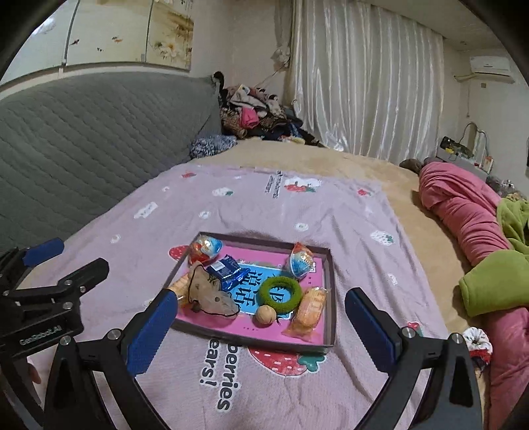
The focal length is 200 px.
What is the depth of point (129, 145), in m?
0.699
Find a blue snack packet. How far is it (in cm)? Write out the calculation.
Position in the image: (228, 270)
Opposite edges: (216, 261), (240, 284)
Apparent span = sqrt((240 - 216)^2 + (284 - 261)^2) = 33 px
Physical span: about 6.4 cm
Depth = focal length * physical span / apparent span = 200 * 6.4 / 33 = 38.8 cm
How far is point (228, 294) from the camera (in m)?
0.333
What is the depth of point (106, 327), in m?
0.257
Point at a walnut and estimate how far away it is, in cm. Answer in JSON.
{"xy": [265, 314], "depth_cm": 30.0}
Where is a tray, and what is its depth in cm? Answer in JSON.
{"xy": [331, 298], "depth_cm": 34.0}
